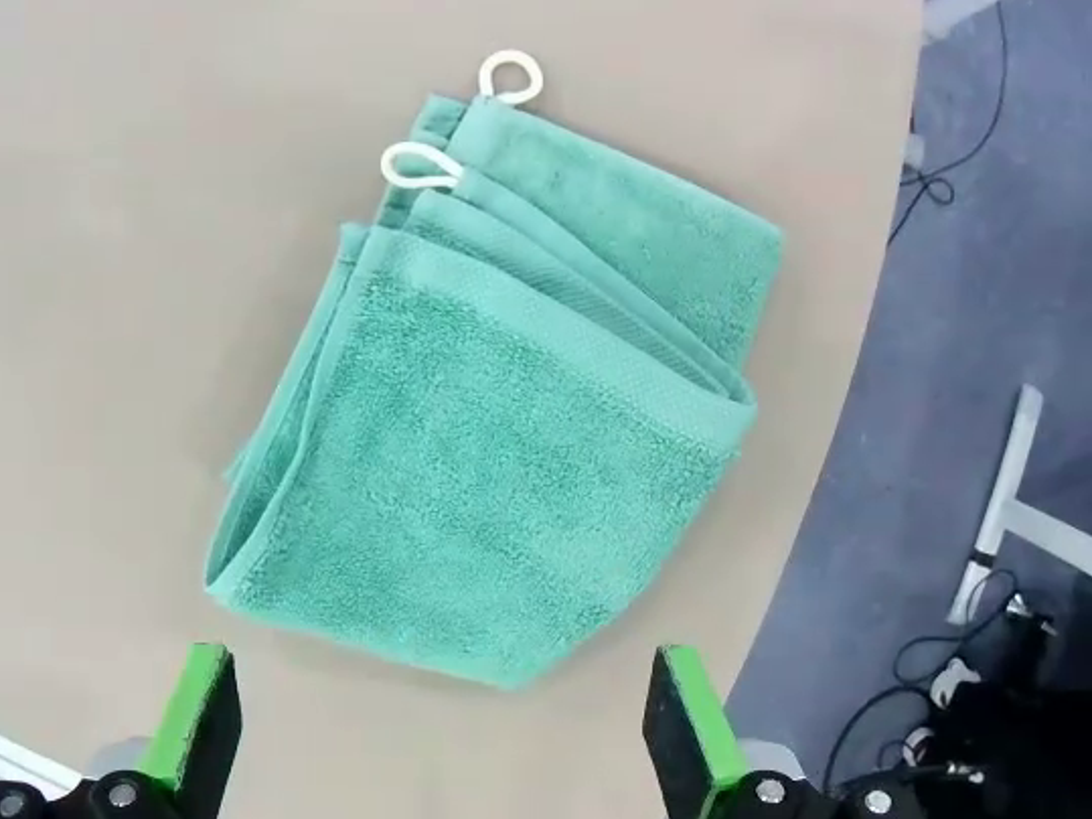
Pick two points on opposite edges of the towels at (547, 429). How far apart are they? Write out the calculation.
Actual size: about 18.8 cm
Edge pixels: (308, 318), (703, 502)
Size in the image = sqrt((703 - 308)^2 + (502 - 318)^2) = 436 px
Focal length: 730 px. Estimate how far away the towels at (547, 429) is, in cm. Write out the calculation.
Distance from the camera = focal length * actual size / size in the image = 730 * 18.8 / 436 = 31.5 cm
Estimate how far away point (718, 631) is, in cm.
34.8
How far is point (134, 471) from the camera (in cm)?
35.1
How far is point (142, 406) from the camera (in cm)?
34.4
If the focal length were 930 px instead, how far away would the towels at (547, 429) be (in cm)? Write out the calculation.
Distance from the camera = focal length * actual size / size in the image = 930 * 18.8 / 436 = 40.1 cm
